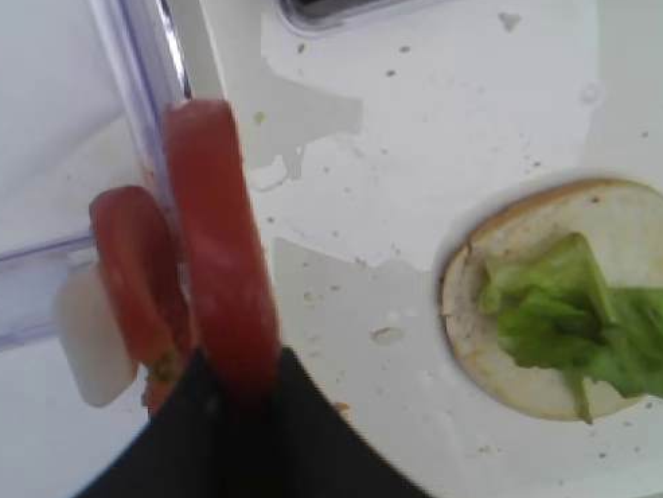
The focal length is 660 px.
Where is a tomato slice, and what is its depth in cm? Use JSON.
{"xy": [231, 294], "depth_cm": 9.7}
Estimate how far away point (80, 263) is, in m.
0.233
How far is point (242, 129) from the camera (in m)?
0.217
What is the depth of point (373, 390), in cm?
25.2
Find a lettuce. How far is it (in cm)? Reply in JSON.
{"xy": [564, 321], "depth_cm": 22.0}
